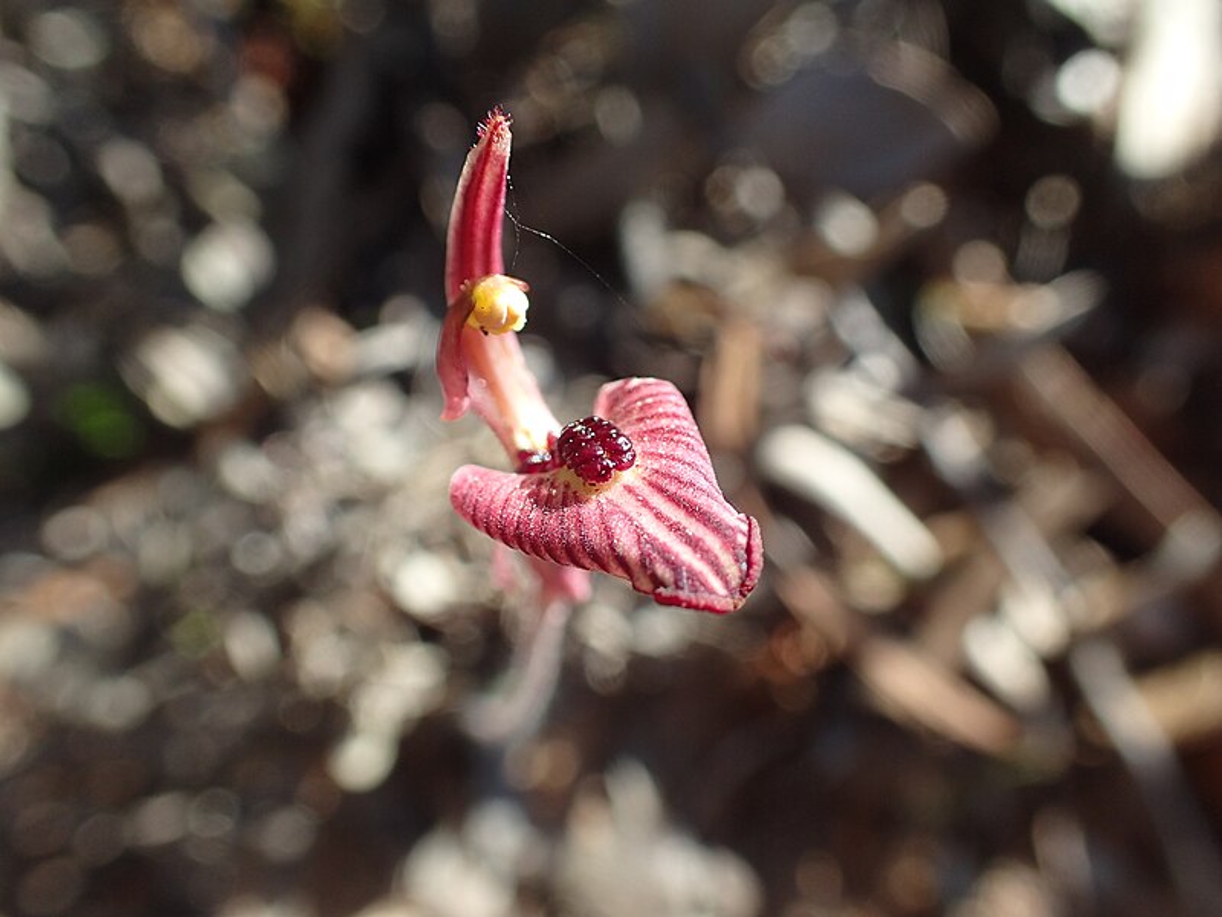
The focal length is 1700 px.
Operator: What's the distance from my viewpoint to the pink orchid flower near [584, 463]? Roughly is fine.
Robot: Approximately 6 cm.
